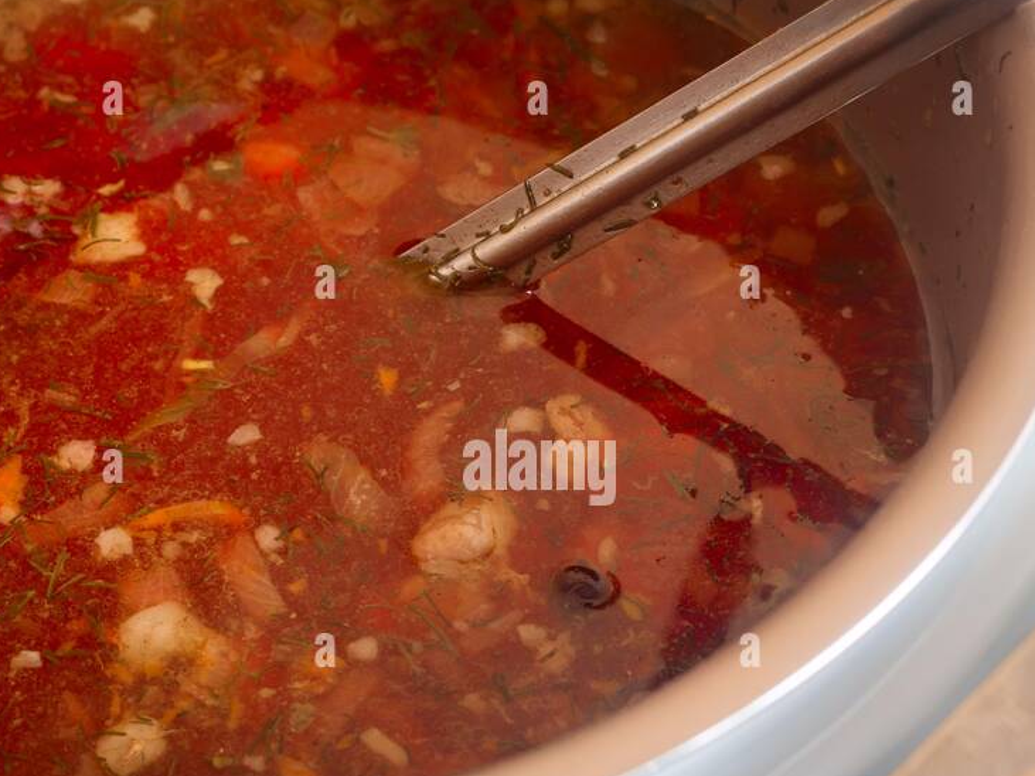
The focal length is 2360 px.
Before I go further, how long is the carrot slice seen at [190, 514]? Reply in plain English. The object referred to as the carrot slice seen at [190, 514] is roughly 1.8 centimetres long.
